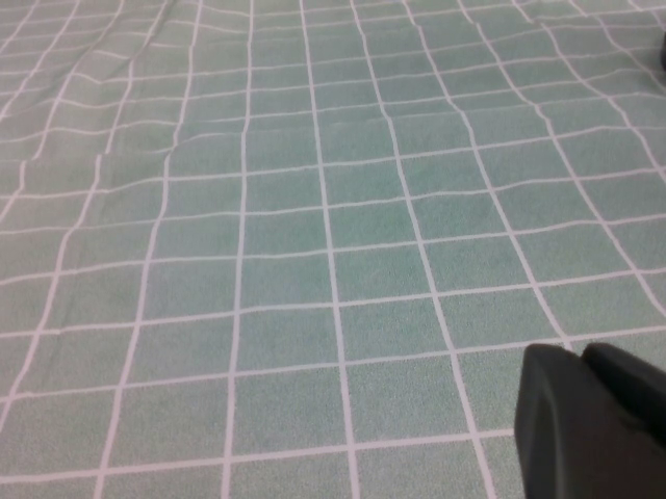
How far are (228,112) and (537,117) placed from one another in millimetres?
206

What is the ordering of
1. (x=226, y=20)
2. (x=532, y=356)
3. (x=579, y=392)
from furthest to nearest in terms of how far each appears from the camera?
(x=226, y=20) → (x=532, y=356) → (x=579, y=392)

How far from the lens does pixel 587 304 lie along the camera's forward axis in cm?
28.2

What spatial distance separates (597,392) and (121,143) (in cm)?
38.6

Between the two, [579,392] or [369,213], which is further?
[369,213]

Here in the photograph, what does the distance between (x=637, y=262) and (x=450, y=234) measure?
88mm

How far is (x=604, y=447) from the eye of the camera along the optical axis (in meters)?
0.068

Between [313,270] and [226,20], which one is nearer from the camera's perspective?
[313,270]

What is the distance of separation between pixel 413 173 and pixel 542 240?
8.7 centimetres

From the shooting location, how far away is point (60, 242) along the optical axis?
342mm

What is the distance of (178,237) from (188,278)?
34mm

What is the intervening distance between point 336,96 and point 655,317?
259 mm

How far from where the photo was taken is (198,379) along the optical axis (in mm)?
265

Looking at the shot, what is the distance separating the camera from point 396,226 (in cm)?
33.2

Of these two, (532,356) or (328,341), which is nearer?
(532,356)

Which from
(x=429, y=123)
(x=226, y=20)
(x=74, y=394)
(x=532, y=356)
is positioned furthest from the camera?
(x=226, y=20)

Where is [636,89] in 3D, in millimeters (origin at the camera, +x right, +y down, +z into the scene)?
(202, -111, 416)

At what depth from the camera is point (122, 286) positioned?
31.3 centimetres

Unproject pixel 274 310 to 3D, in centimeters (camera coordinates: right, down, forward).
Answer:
(-2.5, 2.4, 29.3)

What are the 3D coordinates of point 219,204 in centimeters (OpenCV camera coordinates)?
(-6.3, -3.1, 35.9)

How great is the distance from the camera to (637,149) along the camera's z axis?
1.200 feet

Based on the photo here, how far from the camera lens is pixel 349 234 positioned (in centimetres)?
33.0

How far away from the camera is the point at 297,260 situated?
0.318 metres
